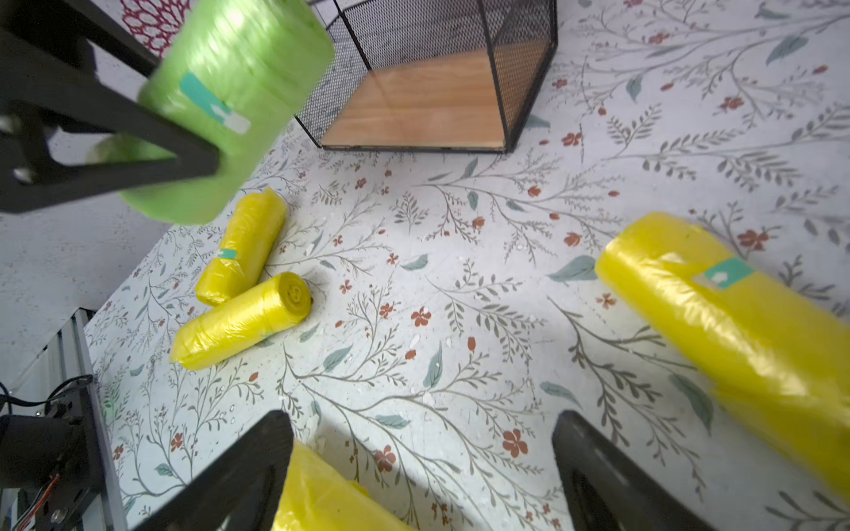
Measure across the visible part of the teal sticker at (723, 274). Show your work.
Real size ~ 1.9 cm
Opposite edges: (711, 282), (745, 263)
Size in the image = sqrt((745 - 711)**2 + (282 - 263)**2) = 39 px
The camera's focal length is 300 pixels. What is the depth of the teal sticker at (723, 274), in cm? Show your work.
Depth = focal length * real size / size in the image = 300 * 1.9 / 39 = 14.6 cm
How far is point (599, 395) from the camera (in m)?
0.173
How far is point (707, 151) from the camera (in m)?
0.215
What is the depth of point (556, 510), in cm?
15.7
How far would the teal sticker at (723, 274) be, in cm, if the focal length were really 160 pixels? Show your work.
Depth = focal length * real size / size in the image = 160 * 1.9 / 39 = 7.8 cm
